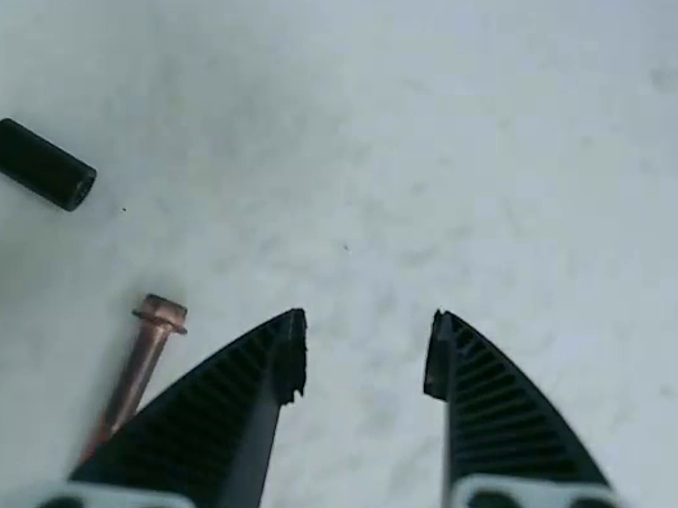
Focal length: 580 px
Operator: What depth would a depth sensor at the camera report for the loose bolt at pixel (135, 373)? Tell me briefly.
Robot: 204 millimetres or so.
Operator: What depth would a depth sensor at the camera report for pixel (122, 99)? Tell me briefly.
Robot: 223 millimetres or so.
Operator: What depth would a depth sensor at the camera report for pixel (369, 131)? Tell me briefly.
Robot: 252 millimetres or so.
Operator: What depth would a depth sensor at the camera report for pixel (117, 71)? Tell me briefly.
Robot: 224 millimetres or so.
